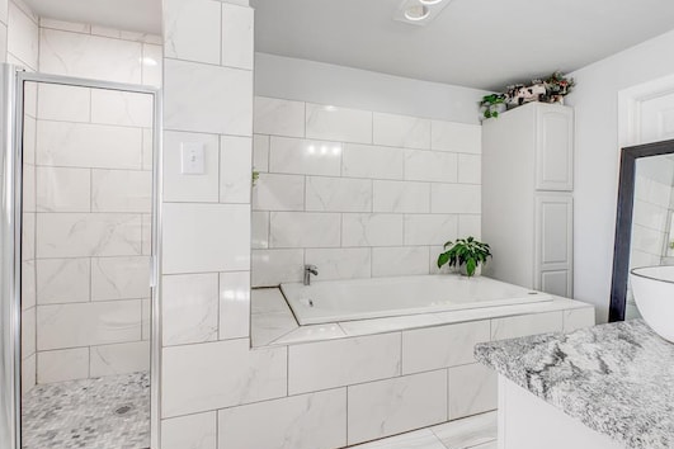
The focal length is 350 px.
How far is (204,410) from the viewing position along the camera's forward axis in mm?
1508

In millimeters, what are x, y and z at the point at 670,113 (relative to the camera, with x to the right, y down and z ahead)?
(2167, -722, 2142)

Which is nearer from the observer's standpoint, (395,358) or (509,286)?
(395,358)

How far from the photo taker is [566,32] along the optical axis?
2.16m

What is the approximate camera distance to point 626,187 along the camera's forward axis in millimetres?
2203

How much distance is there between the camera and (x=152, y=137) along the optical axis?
5.05ft

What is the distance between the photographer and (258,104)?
260 cm

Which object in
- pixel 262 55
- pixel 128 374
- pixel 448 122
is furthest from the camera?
pixel 448 122

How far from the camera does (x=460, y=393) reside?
1.91 metres

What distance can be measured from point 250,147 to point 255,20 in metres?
1.14

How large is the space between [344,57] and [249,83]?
4.56 feet

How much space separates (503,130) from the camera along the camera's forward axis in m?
2.99

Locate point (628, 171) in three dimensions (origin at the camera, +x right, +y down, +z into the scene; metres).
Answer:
(1.92, -0.35, 2.20)

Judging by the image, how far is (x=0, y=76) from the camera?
1386mm

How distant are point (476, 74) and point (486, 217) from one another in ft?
4.19

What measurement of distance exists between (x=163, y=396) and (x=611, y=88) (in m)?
3.37

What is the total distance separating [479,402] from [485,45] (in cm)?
230

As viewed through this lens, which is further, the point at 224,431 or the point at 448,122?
the point at 448,122

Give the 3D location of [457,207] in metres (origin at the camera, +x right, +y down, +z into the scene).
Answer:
(1.13, -0.17, 3.19)

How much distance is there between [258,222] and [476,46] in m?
2.04

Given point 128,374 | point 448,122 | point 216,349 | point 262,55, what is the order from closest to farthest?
point 216,349 < point 128,374 < point 262,55 < point 448,122

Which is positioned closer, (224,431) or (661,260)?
(224,431)

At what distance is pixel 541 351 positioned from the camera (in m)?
0.72
